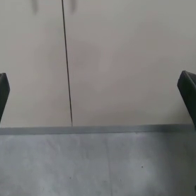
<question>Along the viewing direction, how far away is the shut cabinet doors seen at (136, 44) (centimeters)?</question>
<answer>roughly 58.0 centimeters</answer>
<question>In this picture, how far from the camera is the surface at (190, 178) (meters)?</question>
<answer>roughly 0.818 meters</answer>
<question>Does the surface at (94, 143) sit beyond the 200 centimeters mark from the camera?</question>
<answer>no</answer>
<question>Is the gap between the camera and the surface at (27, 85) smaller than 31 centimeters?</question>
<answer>no</answer>
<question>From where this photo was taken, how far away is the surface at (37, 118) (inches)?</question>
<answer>roughly 29.9 inches</answer>
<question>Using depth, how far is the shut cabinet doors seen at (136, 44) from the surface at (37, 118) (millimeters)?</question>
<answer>roughly 402 millimeters</answer>
